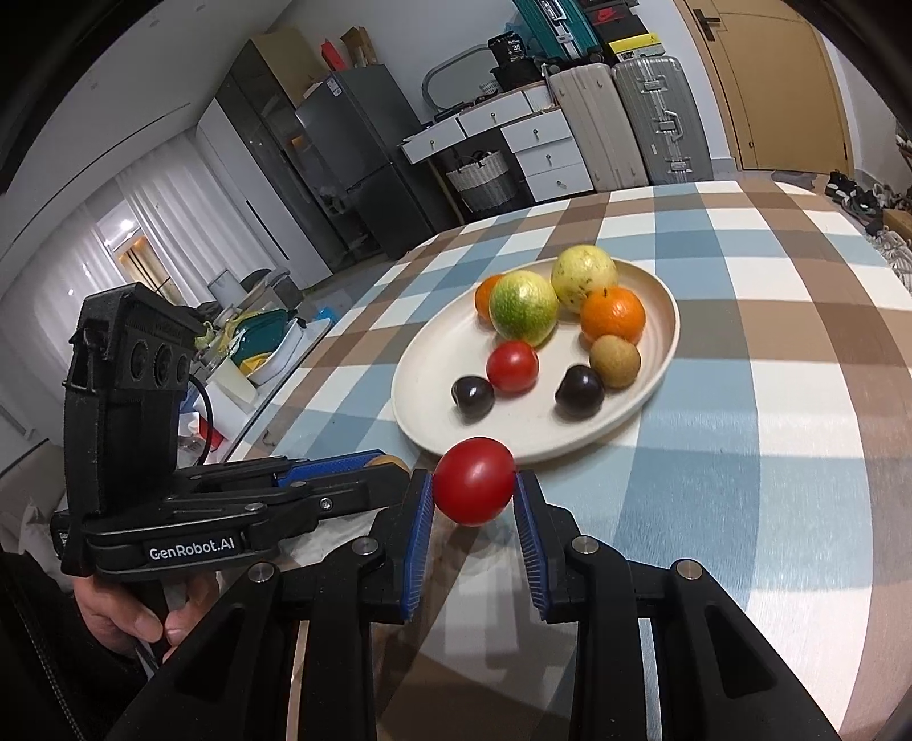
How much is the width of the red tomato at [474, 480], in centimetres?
3.5 centimetres.
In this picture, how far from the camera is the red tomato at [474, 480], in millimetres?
123 millimetres.
